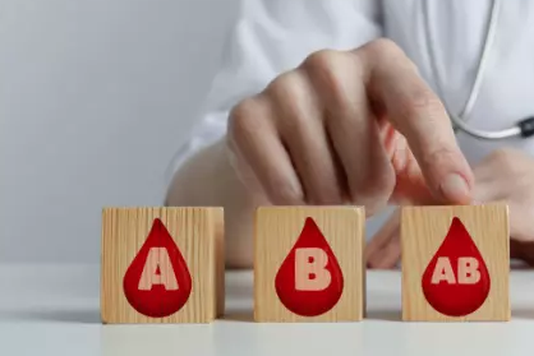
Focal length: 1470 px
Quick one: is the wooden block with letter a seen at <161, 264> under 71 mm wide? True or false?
True.

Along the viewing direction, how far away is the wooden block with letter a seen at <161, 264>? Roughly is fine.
The range from the camera to the wooden block with letter a seen at <161, 264> is 56 cm.

